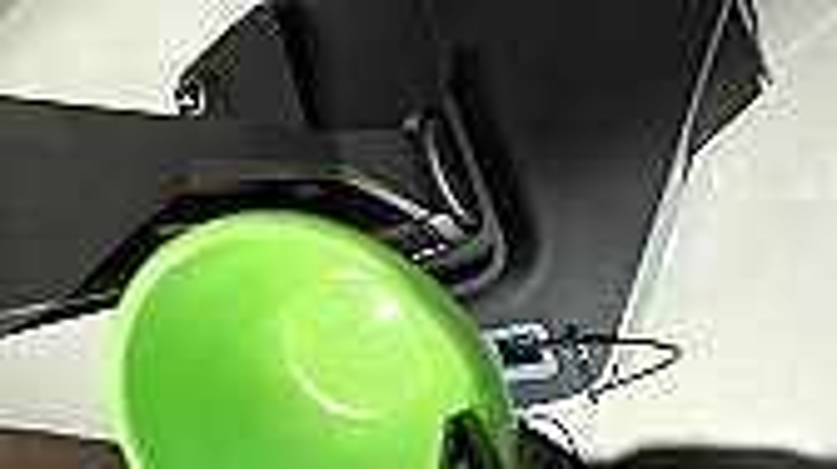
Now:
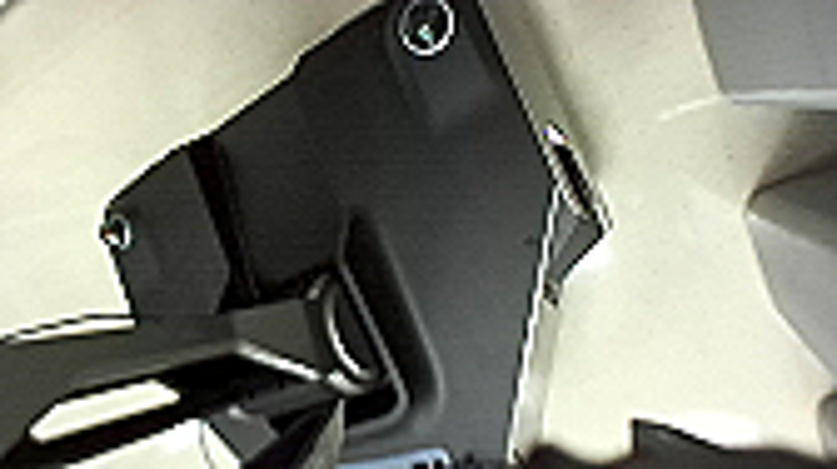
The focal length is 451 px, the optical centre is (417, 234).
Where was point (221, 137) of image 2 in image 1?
[307, 1]
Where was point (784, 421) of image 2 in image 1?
out of view
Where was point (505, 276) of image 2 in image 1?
[645, 112]
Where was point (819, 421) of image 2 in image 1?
out of view
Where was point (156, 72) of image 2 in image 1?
out of view
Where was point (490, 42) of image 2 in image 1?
out of view
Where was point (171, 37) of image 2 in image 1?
out of view
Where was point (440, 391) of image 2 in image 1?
[544, 256]
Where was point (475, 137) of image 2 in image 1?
out of view
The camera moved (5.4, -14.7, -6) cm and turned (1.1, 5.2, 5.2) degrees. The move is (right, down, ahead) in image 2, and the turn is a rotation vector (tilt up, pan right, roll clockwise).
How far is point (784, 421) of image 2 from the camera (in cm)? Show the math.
Same point in image 1: out of view, so can't triangulate
Estimated depth ~ 66.0 cm
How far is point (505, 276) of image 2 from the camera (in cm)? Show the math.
Same point in image 1: (645, 112)
Lens distortion: small
With the camera's turn undone = (645, 112) rotated by (-1.1, -5.2, -5.2) degrees = (584, 108)
Disparity in y = 108 - 276 = -168 px
Pixels from centre = 108 - 234 = -126 px
Depth = (focal length * move down - pixels from centre * move ahead) / disparity = (451 * (-14.7) - (-126) * (-6)) / (-168) = (-6629.7 - 756) / (-168) = -7385.7 / (-168) = 44.0 cm
